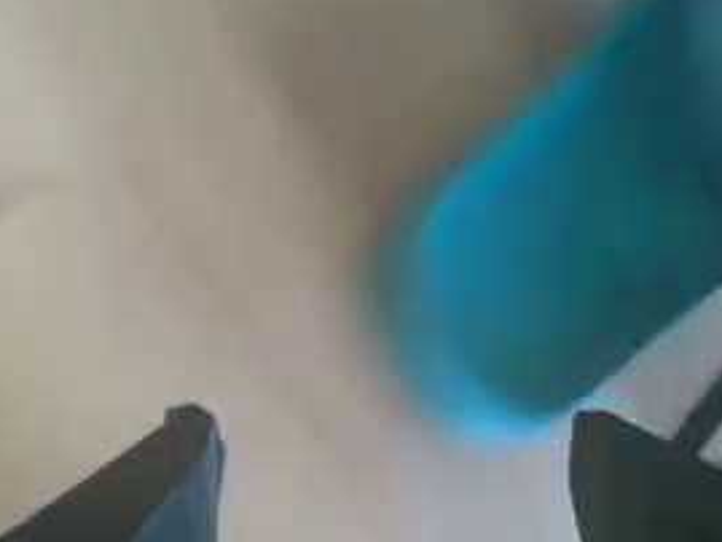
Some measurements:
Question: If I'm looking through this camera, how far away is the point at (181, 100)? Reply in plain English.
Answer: It's about 247 mm away.

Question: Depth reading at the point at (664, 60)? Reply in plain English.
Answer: Somewhere near 311 mm.

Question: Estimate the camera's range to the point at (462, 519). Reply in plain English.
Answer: 266 mm, roughly.

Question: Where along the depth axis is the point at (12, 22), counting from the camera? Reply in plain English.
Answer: Roughly 229 mm.

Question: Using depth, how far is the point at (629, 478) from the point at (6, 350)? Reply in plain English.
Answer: That's roughly 169 mm.

